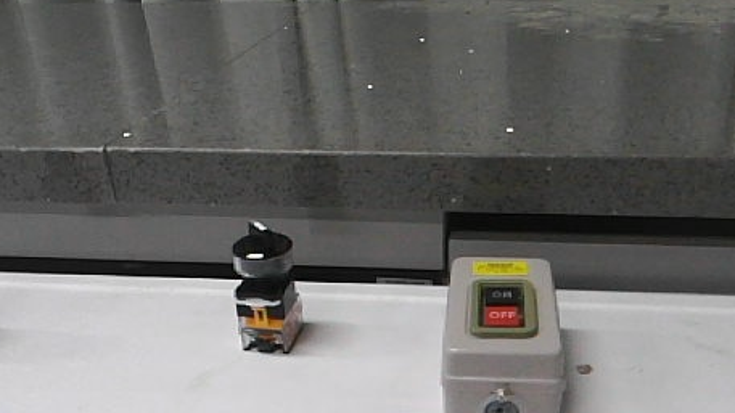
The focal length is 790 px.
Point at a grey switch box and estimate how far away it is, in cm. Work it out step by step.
Position in the image: (504, 341)
Endpoints: (443, 345), (563, 345)
Span in pixels = 563 - 443 = 120 px
True span ≈ 5.7 cm
Depth = focal length * true span / span in pixels = 790 * 5.7 / 120 = 37.5 cm
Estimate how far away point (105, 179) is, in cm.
52.9
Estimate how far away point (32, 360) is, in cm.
47.4
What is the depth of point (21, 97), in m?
0.643
